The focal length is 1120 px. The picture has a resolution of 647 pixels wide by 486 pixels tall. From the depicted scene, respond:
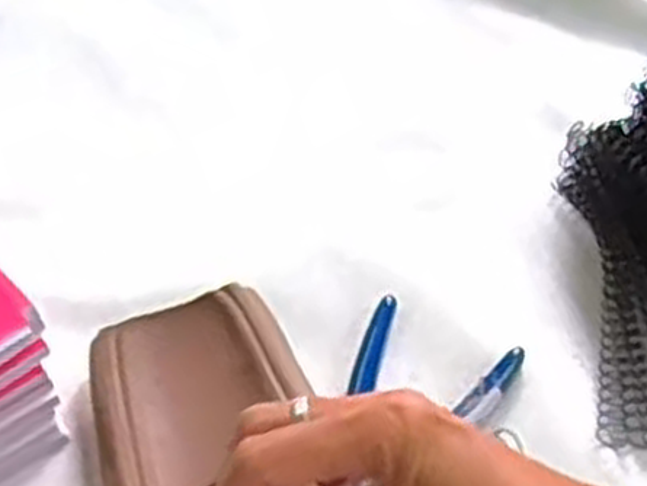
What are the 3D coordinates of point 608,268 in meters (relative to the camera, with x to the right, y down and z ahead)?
(0.130, 0.012, 0.502)

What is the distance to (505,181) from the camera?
1.859 feet

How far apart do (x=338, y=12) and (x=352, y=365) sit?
0.846 ft

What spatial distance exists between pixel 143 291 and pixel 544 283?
0.616 feet

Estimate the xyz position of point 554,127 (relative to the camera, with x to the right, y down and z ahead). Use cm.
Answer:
(12.2, -6.1, 58.1)

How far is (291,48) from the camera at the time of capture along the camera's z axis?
0.650 meters

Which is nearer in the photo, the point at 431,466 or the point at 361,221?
the point at 431,466

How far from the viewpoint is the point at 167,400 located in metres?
0.475

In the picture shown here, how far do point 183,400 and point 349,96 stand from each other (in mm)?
224

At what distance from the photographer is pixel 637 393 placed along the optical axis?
0.465 metres

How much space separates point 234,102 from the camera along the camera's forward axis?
630 mm

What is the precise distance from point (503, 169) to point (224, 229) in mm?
146

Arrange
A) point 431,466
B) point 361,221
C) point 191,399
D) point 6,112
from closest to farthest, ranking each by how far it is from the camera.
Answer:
point 431,466 → point 191,399 → point 361,221 → point 6,112

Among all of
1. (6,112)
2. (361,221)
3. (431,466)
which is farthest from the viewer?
(6,112)

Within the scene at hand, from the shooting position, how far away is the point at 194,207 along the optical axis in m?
0.579

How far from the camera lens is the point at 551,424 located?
1.536 feet

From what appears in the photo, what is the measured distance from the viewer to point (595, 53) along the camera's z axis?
0.609 meters

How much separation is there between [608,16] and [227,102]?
22.5 cm

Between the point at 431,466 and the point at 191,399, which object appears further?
the point at 191,399

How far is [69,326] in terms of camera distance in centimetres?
52.3

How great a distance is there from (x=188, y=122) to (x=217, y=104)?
20 mm

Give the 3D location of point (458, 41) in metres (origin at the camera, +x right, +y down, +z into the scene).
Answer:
(0.078, -0.117, 0.637)
